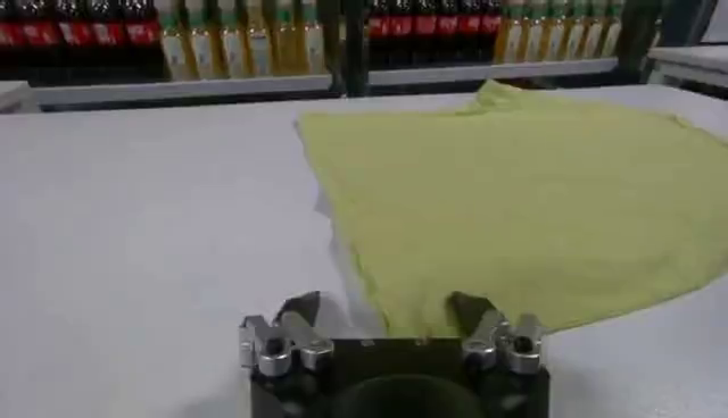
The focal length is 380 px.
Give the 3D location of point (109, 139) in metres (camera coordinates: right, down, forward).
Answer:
(-0.278, -0.081, 0.405)

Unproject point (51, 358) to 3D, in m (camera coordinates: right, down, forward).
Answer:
(-0.154, 0.071, 0.183)

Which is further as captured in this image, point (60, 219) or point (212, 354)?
point (60, 219)

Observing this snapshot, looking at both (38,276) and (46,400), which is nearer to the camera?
(46,400)

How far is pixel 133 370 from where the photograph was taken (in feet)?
0.584

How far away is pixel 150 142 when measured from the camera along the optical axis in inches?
15.69

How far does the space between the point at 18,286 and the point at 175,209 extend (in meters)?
0.103

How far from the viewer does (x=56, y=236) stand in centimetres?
26.3

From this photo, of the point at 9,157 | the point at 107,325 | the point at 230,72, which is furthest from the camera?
the point at 230,72

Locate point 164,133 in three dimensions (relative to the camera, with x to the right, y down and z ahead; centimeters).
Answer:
(-22.6, -9.1, 42.0)

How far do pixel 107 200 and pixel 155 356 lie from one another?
17.8 cm

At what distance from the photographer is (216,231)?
0.271m

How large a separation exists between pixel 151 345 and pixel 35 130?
0.390 meters

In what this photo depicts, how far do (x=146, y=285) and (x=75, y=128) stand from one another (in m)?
0.320

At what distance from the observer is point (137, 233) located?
26.7cm

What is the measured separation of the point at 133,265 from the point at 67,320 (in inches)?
1.85

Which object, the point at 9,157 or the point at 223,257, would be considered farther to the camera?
the point at 9,157

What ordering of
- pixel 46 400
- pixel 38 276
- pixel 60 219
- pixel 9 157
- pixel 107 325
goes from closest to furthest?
pixel 46 400 < pixel 107 325 < pixel 38 276 < pixel 60 219 < pixel 9 157

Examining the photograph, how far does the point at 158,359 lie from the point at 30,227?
0.586 feet

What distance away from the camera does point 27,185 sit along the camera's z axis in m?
0.321

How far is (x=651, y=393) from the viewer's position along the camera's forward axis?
0.171m

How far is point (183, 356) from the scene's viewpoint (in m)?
0.185

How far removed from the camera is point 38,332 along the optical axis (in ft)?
0.643
